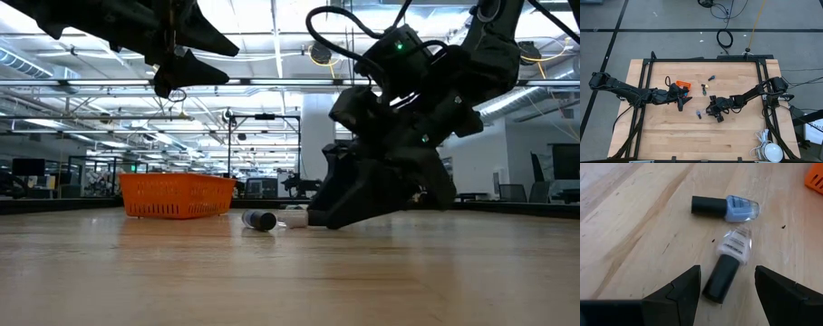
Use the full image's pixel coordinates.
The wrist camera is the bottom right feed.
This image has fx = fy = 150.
What is the dark cap at 718,281's position relative to the fingertips, in the tool frame? Give it in mm.
7 mm left, then 2 mm down, then 12 mm back

